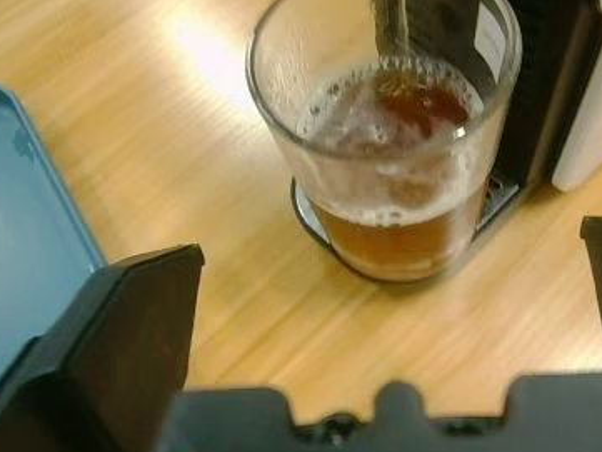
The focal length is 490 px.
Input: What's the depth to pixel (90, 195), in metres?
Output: Around 0.276 metres
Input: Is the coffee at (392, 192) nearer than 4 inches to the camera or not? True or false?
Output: False
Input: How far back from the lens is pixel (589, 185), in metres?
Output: Around 0.217 metres
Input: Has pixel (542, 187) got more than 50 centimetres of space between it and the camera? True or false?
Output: False
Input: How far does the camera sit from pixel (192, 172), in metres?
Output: Around 0.270 metres
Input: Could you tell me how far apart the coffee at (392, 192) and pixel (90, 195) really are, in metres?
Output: Around 0.190 metres
